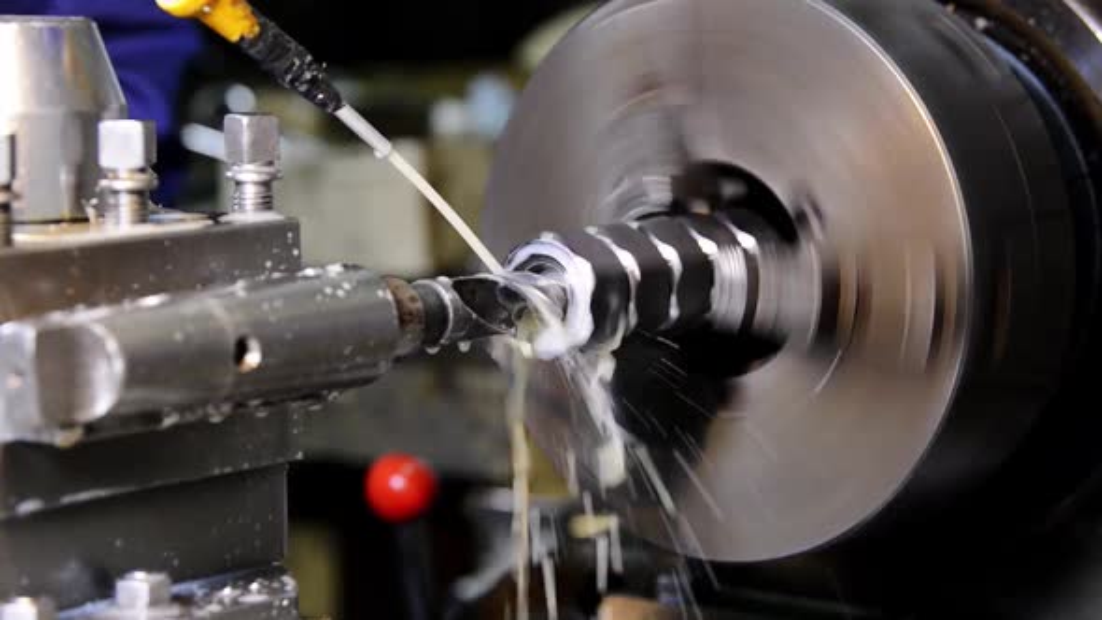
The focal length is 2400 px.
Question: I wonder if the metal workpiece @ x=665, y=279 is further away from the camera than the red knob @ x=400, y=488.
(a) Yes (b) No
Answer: b

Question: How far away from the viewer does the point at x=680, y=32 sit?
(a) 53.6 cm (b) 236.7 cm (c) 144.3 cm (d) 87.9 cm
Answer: d

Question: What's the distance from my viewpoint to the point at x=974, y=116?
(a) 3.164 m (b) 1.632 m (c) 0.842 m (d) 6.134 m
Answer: c

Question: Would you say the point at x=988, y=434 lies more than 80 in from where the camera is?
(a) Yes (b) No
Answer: b

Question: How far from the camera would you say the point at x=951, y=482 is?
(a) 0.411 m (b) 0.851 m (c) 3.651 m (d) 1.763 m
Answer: b

